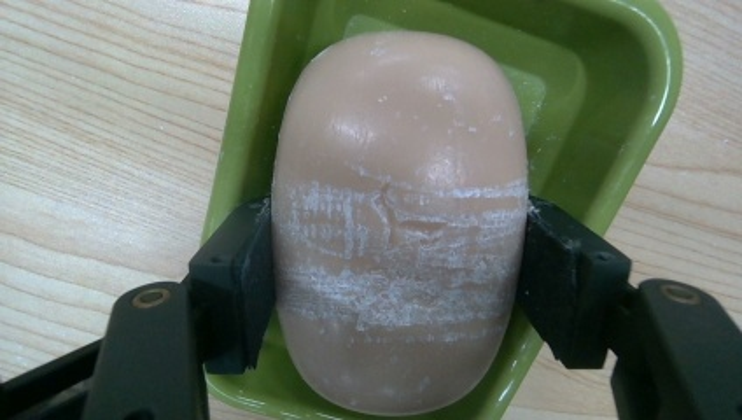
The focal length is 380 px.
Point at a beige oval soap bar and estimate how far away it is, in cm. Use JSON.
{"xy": [399, 188], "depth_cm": 7.1}
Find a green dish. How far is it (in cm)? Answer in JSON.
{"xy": [585, 53], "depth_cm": 9.3}
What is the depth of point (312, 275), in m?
0.079
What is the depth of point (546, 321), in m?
0.080
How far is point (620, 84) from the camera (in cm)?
8.7
